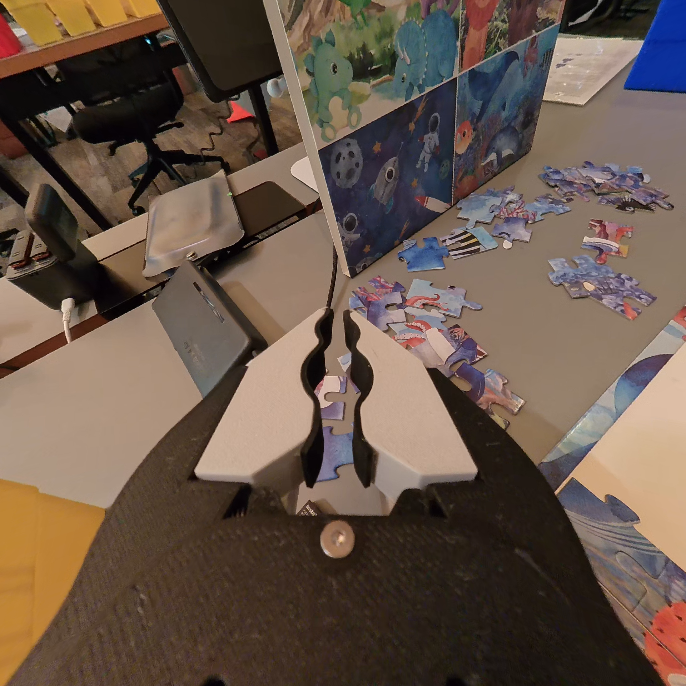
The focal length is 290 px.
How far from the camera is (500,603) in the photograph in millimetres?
43

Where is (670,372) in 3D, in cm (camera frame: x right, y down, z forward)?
(21.7, 2.0, 19.1)

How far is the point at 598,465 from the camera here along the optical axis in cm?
16.8

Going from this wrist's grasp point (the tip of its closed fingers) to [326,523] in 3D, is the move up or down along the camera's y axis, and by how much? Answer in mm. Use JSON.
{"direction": "down", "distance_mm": 47}

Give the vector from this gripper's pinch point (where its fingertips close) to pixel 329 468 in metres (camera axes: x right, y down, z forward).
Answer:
(-0.009, 0.096, 0.033)

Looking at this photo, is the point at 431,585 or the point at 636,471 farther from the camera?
the point at 636,471

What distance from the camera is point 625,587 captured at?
139 mm

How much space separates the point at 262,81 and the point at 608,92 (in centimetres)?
53.4

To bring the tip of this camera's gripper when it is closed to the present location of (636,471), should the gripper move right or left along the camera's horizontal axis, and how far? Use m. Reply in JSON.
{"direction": "right", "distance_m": 0.167}

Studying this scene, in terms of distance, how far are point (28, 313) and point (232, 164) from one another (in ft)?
6.92

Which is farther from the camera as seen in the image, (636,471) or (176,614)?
(636,471)

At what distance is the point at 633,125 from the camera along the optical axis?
1.187 feet

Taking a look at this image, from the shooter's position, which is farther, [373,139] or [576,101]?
[576,101]

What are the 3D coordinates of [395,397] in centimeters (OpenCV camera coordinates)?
(1.6, 1.6, 8.5)

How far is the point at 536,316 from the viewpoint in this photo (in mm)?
229

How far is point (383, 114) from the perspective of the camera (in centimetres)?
21.3

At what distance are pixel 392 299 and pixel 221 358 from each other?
14.9cm

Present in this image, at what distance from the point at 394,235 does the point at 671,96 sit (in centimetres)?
46.5

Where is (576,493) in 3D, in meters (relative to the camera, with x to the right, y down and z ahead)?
(0.131, 0.085, 0.162)

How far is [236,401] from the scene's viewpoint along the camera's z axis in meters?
0.08

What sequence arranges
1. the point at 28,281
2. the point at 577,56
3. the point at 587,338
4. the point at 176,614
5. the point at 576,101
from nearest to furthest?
the point at 176,614 < the point at 587,338 < the point at 28,281 < the point at 576,101 < the point at 577,56

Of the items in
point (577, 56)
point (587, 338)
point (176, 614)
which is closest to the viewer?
point (176, 614)

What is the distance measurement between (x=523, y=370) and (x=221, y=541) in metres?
0.22

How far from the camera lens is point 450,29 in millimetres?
214

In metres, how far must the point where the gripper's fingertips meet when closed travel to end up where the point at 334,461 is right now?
0.10

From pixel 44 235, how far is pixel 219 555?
336 millimetres

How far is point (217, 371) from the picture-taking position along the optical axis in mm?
205
